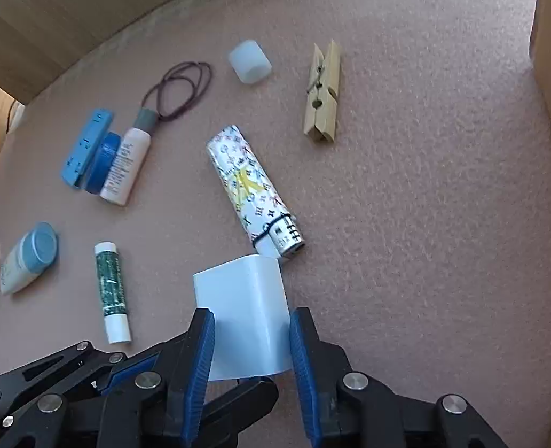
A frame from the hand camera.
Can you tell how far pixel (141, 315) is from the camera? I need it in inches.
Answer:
7.1 inches
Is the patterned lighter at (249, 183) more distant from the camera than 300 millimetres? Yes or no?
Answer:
no
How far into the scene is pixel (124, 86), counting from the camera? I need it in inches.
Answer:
9.9 inches
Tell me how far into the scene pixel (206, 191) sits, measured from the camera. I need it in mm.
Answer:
177 millimetres
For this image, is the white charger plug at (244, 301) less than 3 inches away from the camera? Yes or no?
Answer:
no
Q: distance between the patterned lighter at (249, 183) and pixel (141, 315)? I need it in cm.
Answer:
10.3 centimetres
